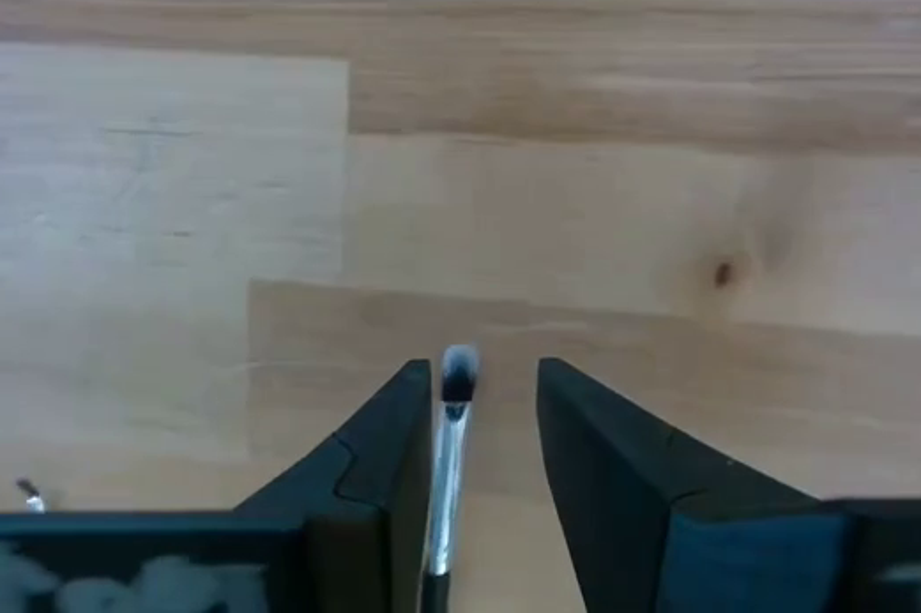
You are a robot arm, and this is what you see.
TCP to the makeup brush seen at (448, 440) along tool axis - 1 cm.
